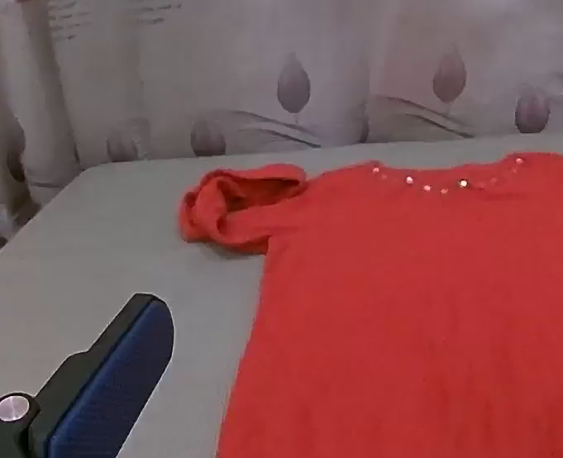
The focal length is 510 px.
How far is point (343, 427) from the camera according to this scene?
33.2 centimetres

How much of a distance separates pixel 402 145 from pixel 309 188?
0.20m

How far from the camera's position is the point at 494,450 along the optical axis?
285 millimetres

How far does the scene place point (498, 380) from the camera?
33.4 centimetres

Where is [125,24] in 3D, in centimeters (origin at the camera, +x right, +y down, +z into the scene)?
(-25.2, -30.0, 71.7)

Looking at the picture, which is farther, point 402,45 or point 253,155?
point 253,155

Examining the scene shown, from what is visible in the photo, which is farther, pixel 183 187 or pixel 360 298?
pixel 183 187

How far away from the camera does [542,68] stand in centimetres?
67.3

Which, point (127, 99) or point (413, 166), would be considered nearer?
point (413, 166)

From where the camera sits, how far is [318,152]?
0.78m

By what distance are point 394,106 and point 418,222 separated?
26.5 cm

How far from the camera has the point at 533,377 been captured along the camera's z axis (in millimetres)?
327

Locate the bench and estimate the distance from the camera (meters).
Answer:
(70,302), 0.514 meters

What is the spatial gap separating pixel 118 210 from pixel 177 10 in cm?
30.1

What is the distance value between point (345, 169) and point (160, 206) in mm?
258

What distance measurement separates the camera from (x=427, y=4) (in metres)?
0.63

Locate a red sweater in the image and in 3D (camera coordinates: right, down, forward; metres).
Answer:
(450, 335), at (0.131, 0.088, 0.386)

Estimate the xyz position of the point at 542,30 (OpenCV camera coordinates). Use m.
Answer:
(0.381, -0.290, 0.640)

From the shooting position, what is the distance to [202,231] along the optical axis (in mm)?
581
